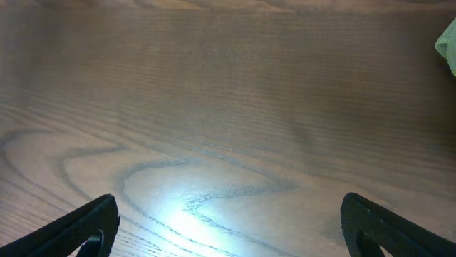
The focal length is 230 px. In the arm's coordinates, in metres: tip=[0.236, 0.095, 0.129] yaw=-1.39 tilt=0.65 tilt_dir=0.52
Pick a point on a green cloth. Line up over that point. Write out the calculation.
Green cloth: pixel (444, 51)
Where the gripper would land: (261, 187)
Error right in the picture: about 0.165 m
Error up in the picture: about 0.122 m
Picture right, in the arm's axes = (cos(yaw), sin(yaw)) = (cos(-1.39), sin(-1.39)) = (0.180, -0.984)
Picture up, in the arm's axes = (-sin(yaw), cos(yaw)) = (0.984, 0.180)
Move = error right * picture right + error up * picture up = 0.165 * (0.180, -0.984) + 0.122 * (0.984, 0.180) = (0.150, -0.140) m
Target = tip + move = (0.236, 0.095) + (0.150, -0.140) = (0.386, -0.045) m
Distance to move = sqrt(0.150^2 + (-0.140)^2) = 0.205 m
Lined up before the move (within 0.02 m)? 0.205 >= 0.02, so no
